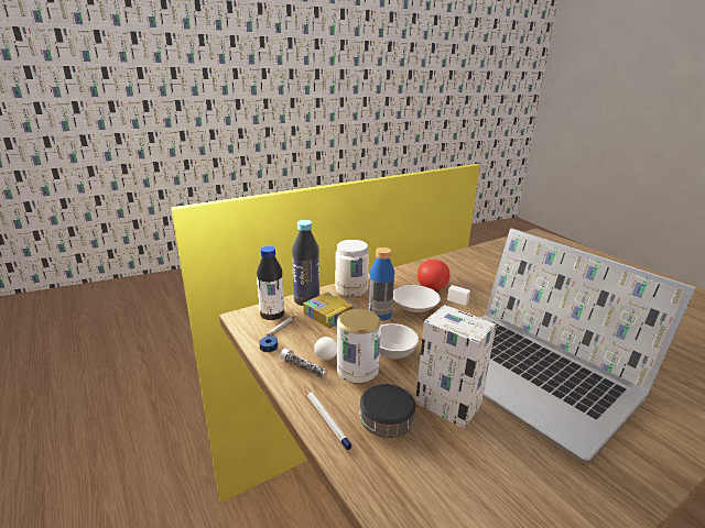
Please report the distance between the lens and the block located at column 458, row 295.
Approx. 1000 millimetres
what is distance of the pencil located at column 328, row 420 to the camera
Approx. 662 millimetres
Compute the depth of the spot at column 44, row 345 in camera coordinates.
Approx. 2368 millimetres
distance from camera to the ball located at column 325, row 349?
Approx. 784 millimetres
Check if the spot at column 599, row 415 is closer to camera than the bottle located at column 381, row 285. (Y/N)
Y
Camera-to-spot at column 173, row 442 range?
Approx. 1795 millimetres
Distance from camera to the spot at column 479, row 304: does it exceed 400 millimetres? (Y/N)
Y
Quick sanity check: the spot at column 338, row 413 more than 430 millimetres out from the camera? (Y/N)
Y
